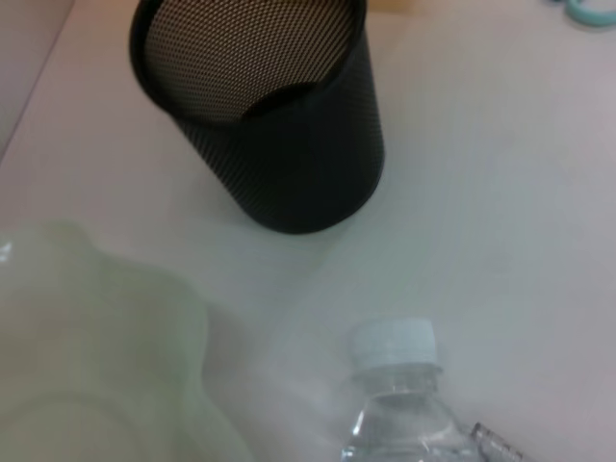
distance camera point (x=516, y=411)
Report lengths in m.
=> 0.231 metres
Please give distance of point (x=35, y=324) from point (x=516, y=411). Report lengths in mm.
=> 213 millimetres
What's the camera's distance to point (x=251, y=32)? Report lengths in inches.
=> 10.0 inches
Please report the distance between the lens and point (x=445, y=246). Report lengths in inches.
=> 10.3 inches
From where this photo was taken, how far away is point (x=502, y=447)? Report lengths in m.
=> 0.226 metres
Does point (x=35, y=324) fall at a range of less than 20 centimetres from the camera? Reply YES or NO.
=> NO
